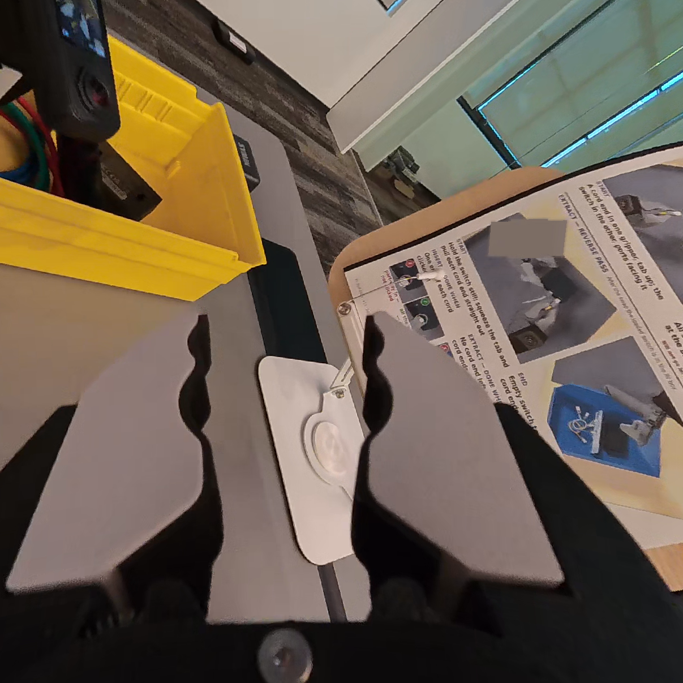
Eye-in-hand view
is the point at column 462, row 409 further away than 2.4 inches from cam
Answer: Yes.
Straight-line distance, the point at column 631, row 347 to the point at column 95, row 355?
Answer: Around 16.5 inches.
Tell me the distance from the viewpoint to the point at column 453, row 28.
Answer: Around 119.3 inches.
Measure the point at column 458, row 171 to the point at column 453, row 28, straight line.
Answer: Around 73.3 inches.
